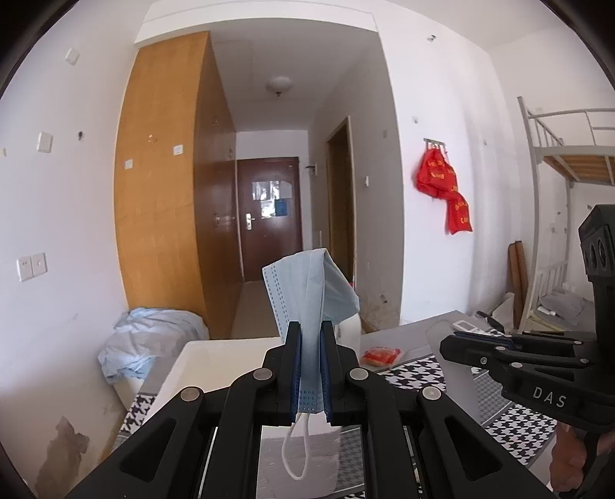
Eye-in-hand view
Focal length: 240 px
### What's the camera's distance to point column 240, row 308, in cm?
It's about 273.6 centimetres away.

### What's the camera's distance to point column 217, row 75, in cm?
It's about 148.4 centimetres away.

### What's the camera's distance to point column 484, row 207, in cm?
It's about 150.2 centimetres away.

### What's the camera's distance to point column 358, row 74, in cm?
It's about 153.7 centimetres away.

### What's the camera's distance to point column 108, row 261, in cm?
It's about 103.0 centimetres away.

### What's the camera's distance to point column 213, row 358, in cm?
It's about 28.3 centimetres away.

